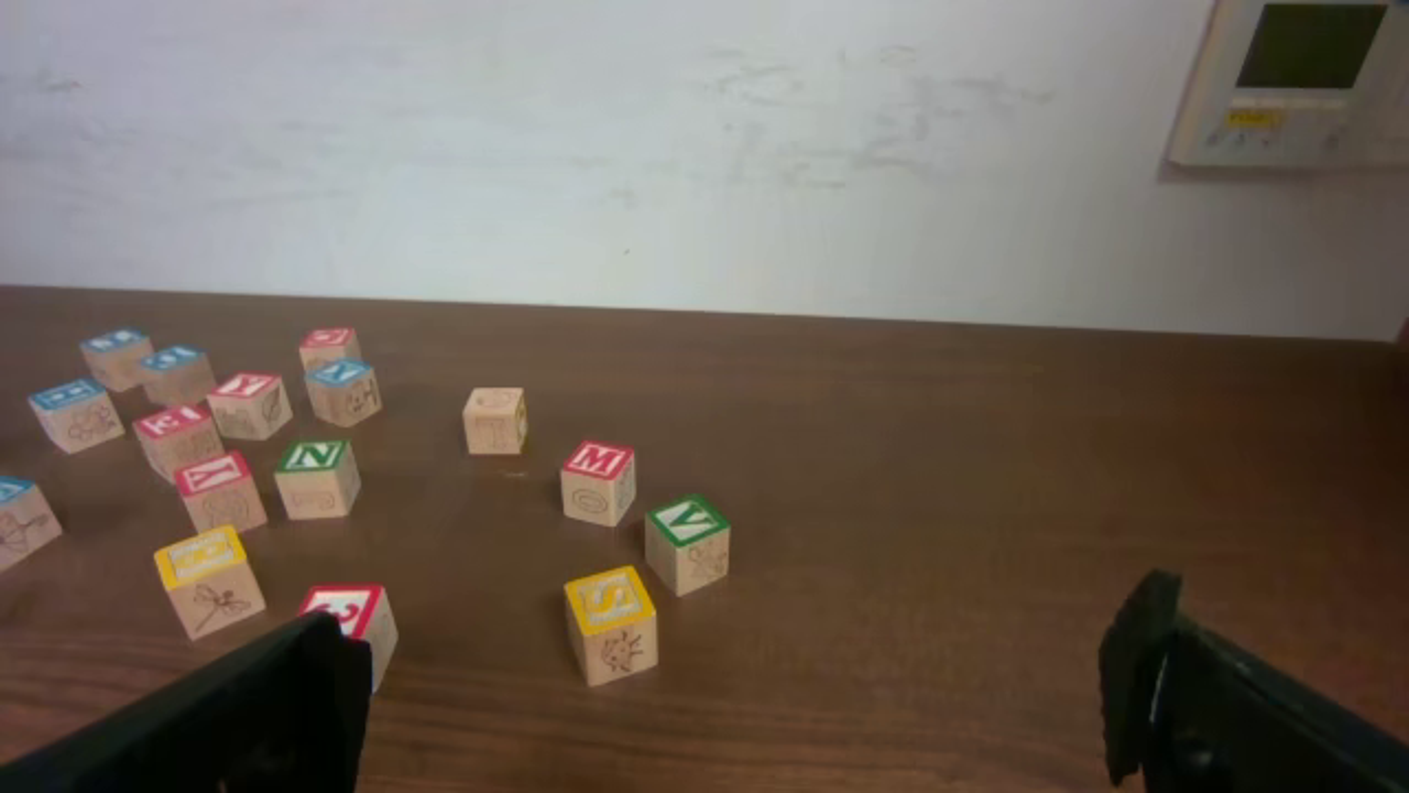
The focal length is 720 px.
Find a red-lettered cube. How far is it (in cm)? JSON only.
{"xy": [216, 487], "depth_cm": 35.0}
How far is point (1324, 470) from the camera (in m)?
0.439
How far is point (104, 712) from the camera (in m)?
0.274
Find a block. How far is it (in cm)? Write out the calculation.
Pixel: (608, 602)
Edges: (599, 576), (626, 675)
Size in pixels = √((626 - 599)² + (675 - 576)²) = 103 px
Real size ≈ 4.1 cm
Distance = focal length · real size / size in pixels = 720 · 4.1 / 103 = 28.7 cm
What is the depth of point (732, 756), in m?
0.264
